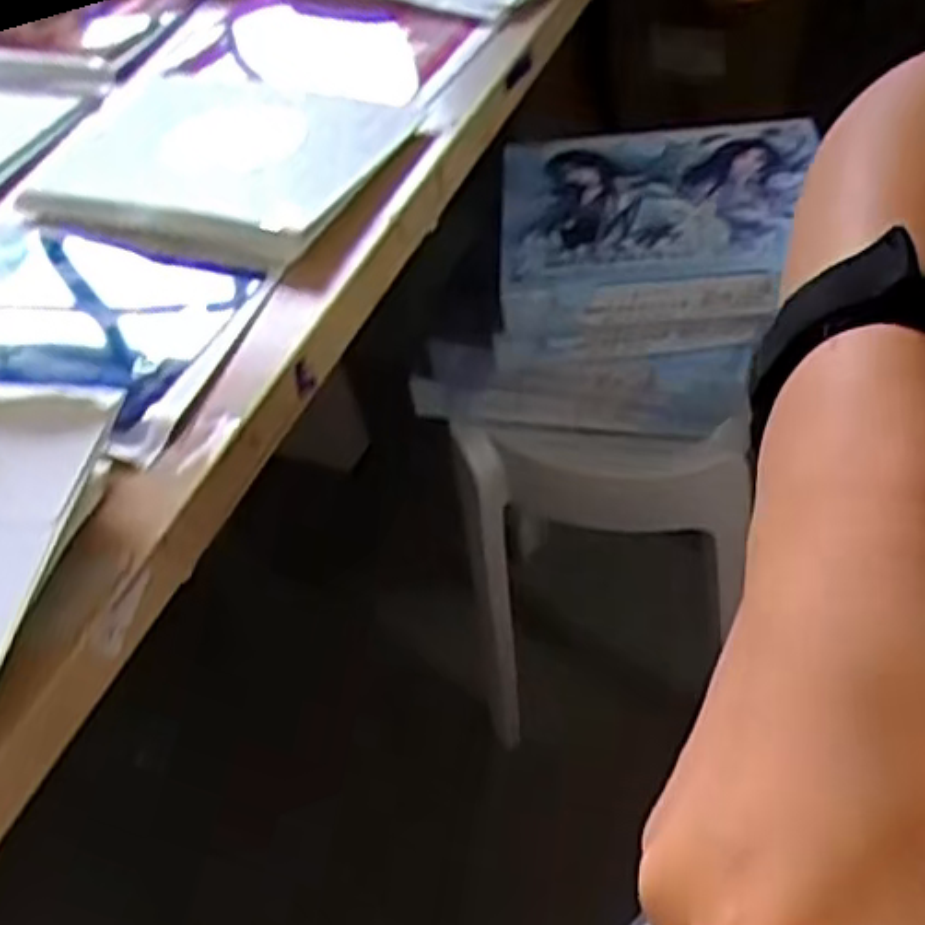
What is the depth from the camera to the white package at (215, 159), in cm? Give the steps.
Edges: (16, 205), (415, 113)
Actual size parallel to the image plane ≈ 21.4 cm
Apparent size = √((415 − 16)² + (205 − 113)²) = 409 px
Focal length ≈ 1030 px
Distance from the camera = focal length × actual size ÷ apparent size = 1030 × 21.4 ÷ 409 = 53.9 cm
